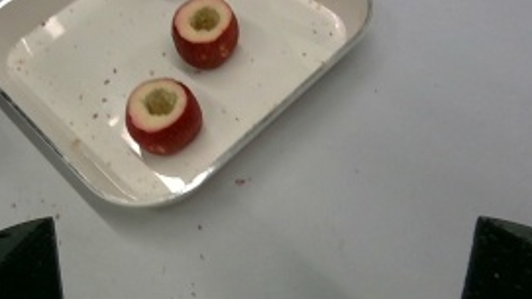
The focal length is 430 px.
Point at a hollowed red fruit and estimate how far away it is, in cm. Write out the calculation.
Pixel: (161, 105)
Edge pixels: (126, 117), (201, 117)
Apparent size = 201 - 126 = 75 px
True size ≈ 2.9 cm
Distance from the camera = focal length * true size / apparent size = 430 * 2.9 / 75 = 16.6 cm
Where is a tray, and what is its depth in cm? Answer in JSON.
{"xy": [69, 42], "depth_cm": 21.9}
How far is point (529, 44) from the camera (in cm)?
18.8
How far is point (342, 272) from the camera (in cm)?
15.4
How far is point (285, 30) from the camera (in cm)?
20.4
